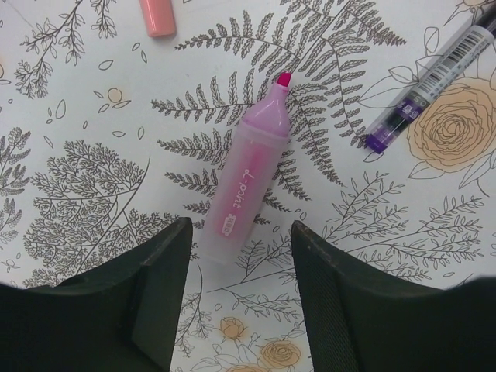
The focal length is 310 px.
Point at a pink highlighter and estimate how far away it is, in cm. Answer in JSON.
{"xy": [259, 145], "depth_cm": 13.4}
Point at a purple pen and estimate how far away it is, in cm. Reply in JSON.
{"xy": [477, 38], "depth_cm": 11.4}
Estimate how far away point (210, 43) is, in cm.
13.4
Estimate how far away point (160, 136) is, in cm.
15.5
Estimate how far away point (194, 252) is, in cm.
18.3
